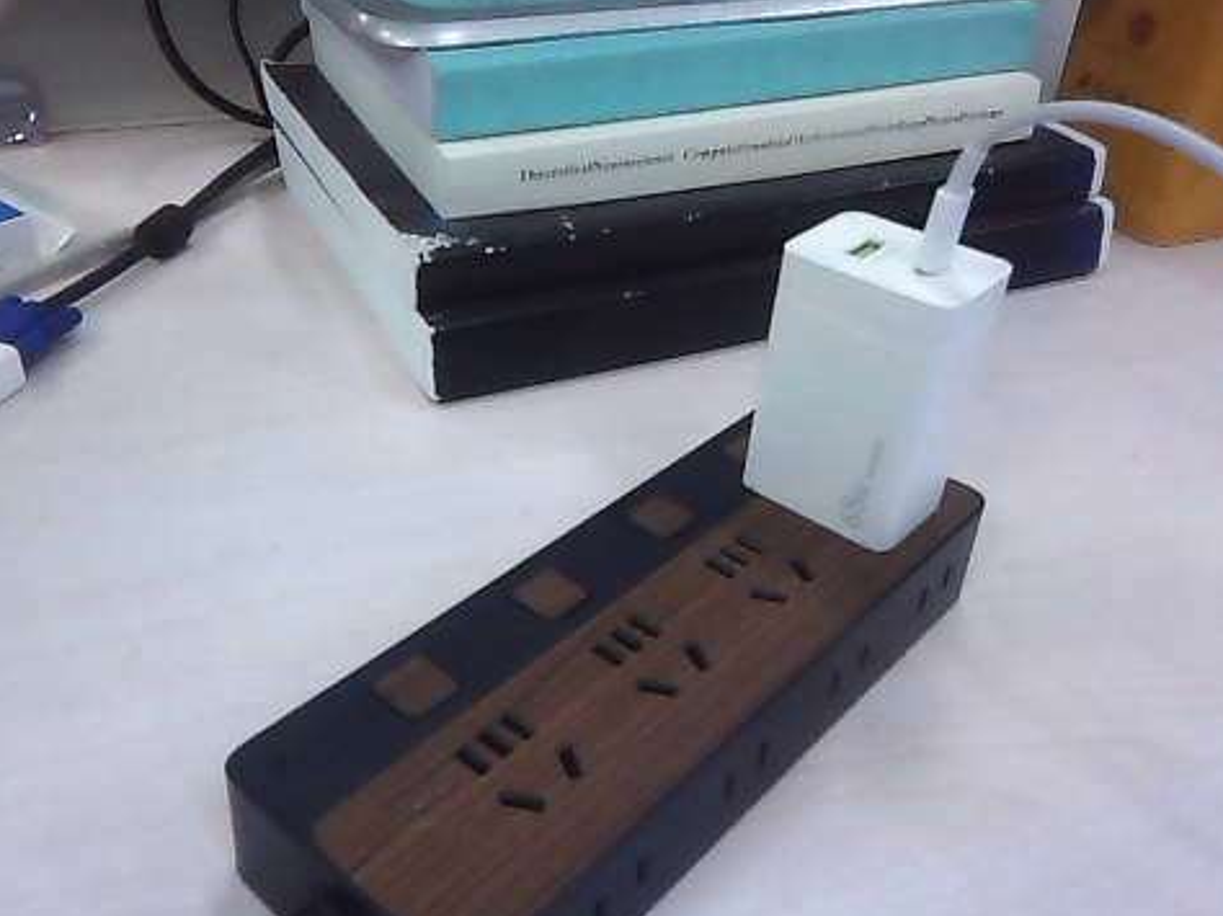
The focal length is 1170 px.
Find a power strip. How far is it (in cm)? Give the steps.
Pixel: (594, 752)
Edges: (382, 656), (641, 914)
Size in pixels = sqrt((641 - 382)**2 + (914 - 656)**2) = 366 px
Actual size ~ 7.5 cm
Depth = focal length * actual size / size in pixels = 1170 * 7.5 / 366 = 24.0 cm
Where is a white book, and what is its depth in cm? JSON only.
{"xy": [721, 150], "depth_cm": 42.1}
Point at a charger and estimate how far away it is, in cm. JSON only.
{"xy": [865, 380], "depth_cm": 26.6}
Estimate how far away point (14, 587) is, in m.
0.313
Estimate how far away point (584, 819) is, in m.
0.218
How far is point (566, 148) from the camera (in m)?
0.397
